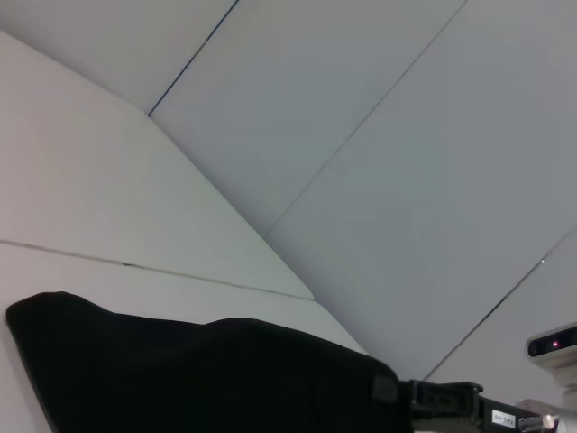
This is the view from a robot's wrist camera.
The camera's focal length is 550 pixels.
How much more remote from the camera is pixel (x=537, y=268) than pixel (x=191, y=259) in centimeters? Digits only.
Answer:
16
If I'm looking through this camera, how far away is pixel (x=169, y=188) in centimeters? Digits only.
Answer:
83
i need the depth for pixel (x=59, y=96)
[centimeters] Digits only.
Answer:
81
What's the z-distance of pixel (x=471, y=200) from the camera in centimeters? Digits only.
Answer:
86
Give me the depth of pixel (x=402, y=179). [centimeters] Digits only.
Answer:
91
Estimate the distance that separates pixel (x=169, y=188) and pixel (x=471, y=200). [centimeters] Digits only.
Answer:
47
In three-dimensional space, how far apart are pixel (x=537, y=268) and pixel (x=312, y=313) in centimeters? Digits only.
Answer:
34
